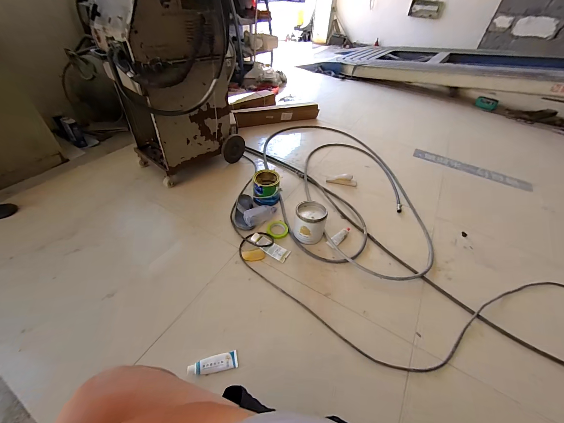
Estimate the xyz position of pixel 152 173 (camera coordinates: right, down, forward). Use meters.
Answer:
(-0.868, -0.256, 1.621)

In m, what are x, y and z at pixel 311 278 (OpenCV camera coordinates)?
(0.130, 0.294, 1.066)

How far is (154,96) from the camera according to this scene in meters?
1.179

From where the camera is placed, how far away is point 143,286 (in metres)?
1.282

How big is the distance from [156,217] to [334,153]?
134.4 centimetres

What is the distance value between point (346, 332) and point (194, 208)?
1289 mm

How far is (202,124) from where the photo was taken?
1453 mm

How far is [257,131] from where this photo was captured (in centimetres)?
202.3

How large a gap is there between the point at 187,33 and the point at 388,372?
163.9 cm

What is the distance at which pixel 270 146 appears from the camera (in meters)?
1.920

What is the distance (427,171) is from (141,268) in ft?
6.682

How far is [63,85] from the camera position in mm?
1776

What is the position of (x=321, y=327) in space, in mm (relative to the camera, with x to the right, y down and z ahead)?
(148, 431, 903)

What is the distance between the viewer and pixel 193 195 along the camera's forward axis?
168.8cm

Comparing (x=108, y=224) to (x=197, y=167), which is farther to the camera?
(x=197, y=167)

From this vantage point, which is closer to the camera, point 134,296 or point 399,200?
point 134,296

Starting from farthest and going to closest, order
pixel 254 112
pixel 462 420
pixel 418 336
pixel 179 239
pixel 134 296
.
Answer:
1. pixel 254 112
2. pixel 179 239
3. pixel 134 296
4. pixel 418 336
5. pixel 462 420

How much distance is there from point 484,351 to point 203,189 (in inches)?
66.42

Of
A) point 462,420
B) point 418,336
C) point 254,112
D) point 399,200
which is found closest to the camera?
point 462,420

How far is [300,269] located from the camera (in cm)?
109.9

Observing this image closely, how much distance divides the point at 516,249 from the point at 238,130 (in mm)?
1924

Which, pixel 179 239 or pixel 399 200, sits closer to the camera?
pixel 399 200

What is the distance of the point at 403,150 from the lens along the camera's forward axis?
2111mm
